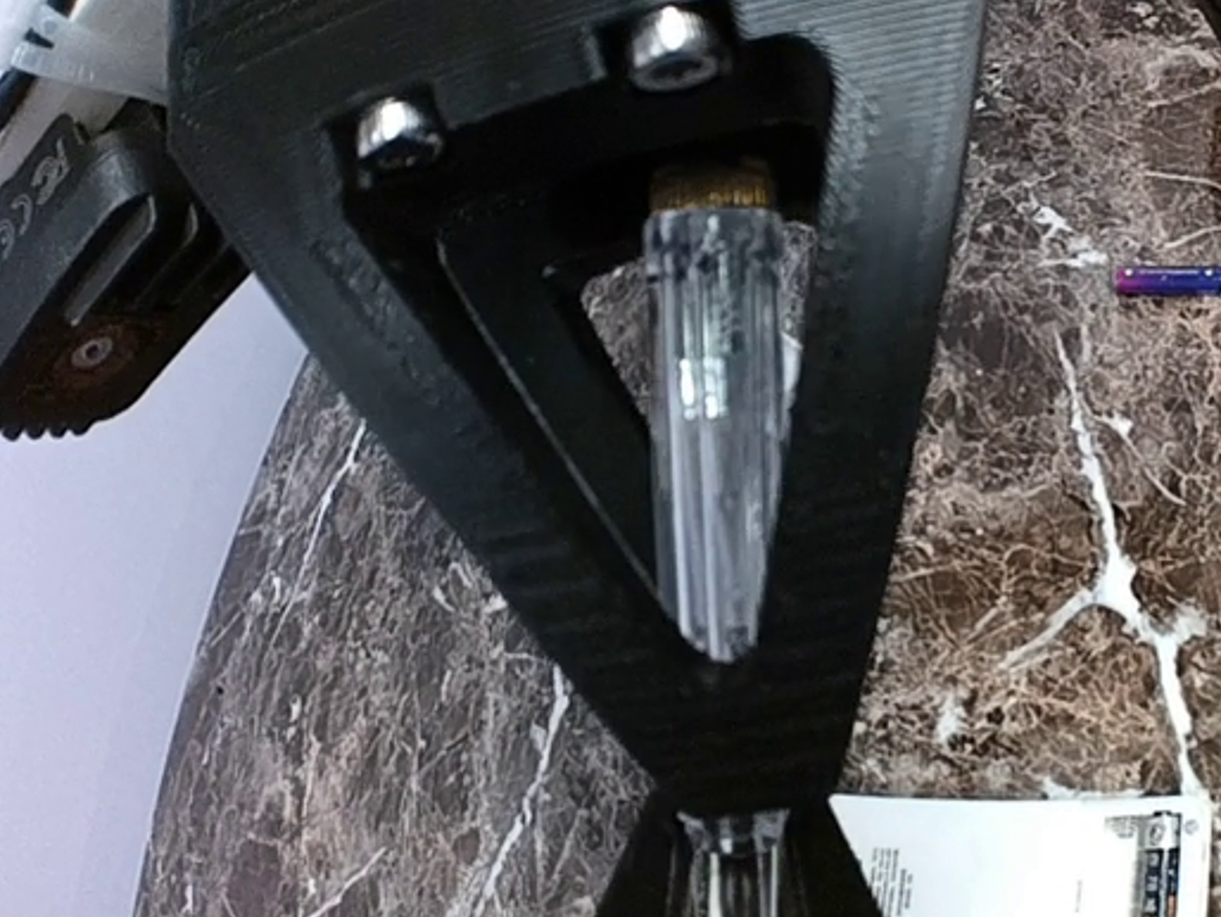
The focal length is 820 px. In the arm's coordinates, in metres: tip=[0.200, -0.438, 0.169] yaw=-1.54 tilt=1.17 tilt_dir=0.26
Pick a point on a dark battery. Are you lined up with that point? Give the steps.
Dark battery: pixel (1153, 870)
Going straight down, the gripper lands at: (985, 869)
Offset right in the image: about 0.046 m
Offset up in the image: about -0.009 m
Image right, in the arm's axes = (cos(yaw), sin(yaw)) = (cos(-1.54), sin(-1.54)) = (0.031, -1.000)
Image up, in the arm's axes = (-sin(yaw), cos(yaw)) = (1.000, 0.031)
Move = offset right * image right + offset up * image up = 0.046 * (0.031, -1.000) + (-0.009) * (1.000, 0.031) = (-0.008, -0.046) m
New position = tip + move = (0.200, -0.438) + (-0.008, -0.046) = (0.192, -0.484) m
Distance to move = sqrt((-0.008)^2 + (-0.046)^2) = 0.047 m
Lined up (within 0.02 m)? 0.047 >= 0.02, so no
